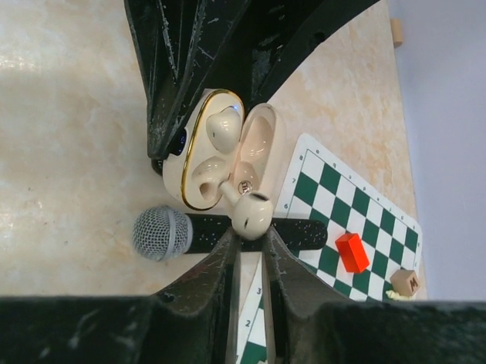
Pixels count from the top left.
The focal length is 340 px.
How far does the hand have to reach forward to get level with the off-white charging case seen at (196,170)? Answer: Counting only the direction the gripper points, the off-white charging case seen at (196,170) is ahead of the jaw tips by 15 millimetres.
How much lateral travel brings the tool tip in line with the off-white charging case seen at (196,170)? Answer: Laterally, the off-white charging case seen at (196,170) lies away from the gripper tips by 23 millimetres left.
